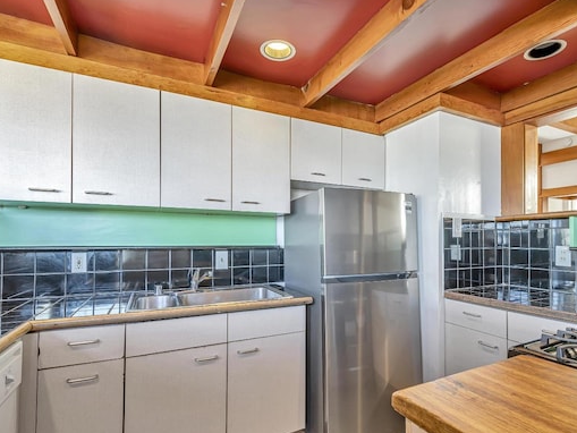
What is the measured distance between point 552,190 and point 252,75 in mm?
4394

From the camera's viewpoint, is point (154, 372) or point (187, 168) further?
point (187, 168)

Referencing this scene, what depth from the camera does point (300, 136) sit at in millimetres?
2199

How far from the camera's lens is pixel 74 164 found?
171 cm

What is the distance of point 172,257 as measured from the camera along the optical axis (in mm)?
2125

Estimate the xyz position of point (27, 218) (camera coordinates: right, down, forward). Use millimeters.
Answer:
(-1415, 13, 1881)

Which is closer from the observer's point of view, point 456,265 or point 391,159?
point 456,265

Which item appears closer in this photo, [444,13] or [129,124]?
[444,13]

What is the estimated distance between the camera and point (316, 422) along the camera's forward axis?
1.79m

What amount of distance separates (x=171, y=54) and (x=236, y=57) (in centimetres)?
38

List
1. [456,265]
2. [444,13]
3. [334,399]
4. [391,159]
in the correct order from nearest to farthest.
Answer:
[444,13], [334,399], [456,265], [391,159]

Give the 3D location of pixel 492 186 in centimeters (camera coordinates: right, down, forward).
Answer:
(152, -22, 222)

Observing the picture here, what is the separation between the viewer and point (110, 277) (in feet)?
6.53

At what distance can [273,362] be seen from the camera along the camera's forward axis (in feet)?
5.83

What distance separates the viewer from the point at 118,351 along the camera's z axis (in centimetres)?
150

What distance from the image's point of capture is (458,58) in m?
1.81

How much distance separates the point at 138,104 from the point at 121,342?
1234 millimetres

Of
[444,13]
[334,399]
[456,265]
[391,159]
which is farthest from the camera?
[391,159]

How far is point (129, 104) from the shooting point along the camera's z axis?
71.7 inches

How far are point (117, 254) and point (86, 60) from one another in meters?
1.07

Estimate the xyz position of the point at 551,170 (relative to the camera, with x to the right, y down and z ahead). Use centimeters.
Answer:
(378, -66, 422)

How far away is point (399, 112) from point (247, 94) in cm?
111

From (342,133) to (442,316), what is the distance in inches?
57.2
